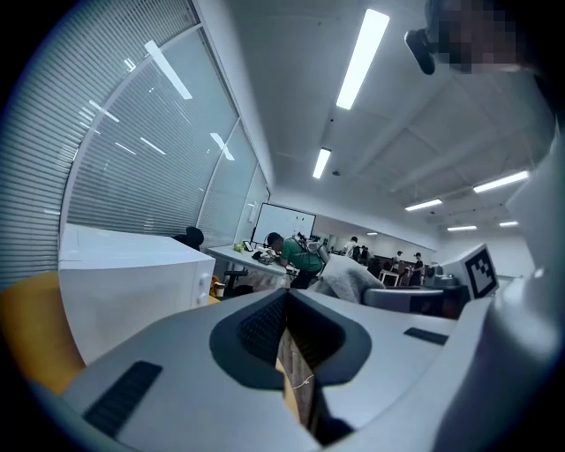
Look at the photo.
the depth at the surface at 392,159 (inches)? It's about 103.8 in away.
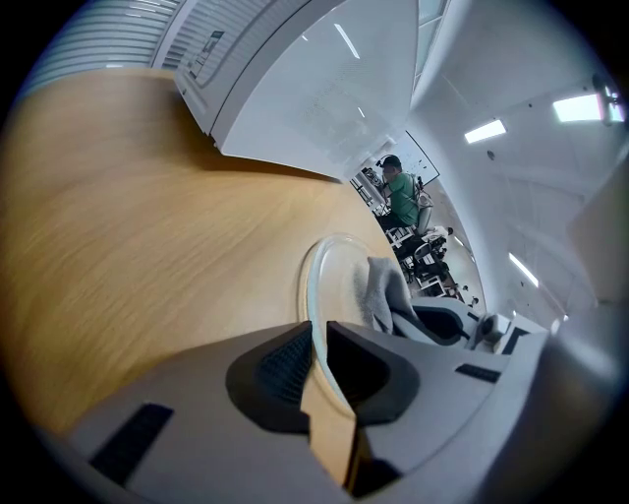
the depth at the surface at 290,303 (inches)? It's about 4.8 in away.
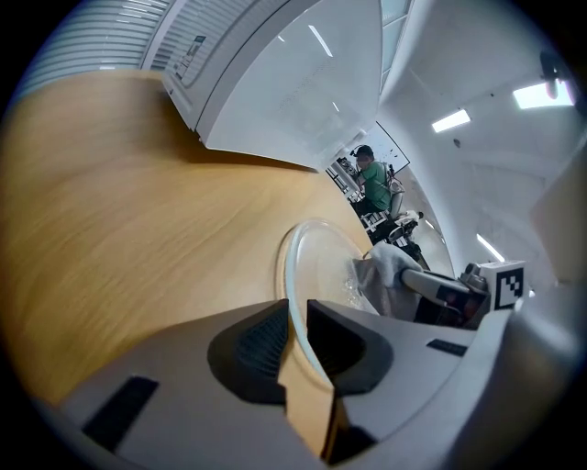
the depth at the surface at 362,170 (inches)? It's about 57.1 in away.
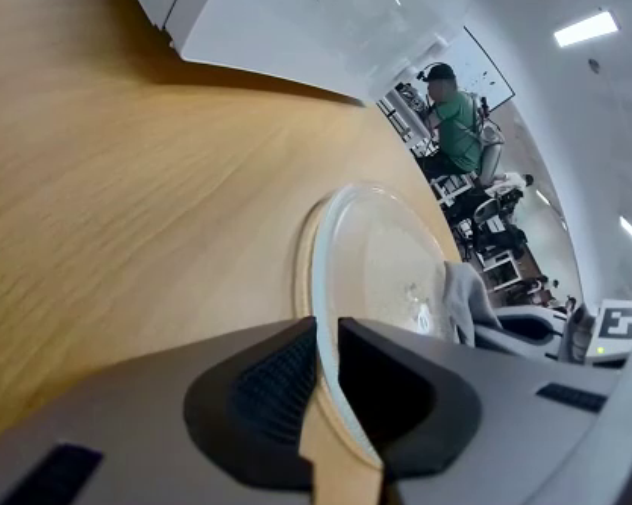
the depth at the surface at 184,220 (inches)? It's about 3.9 in away.
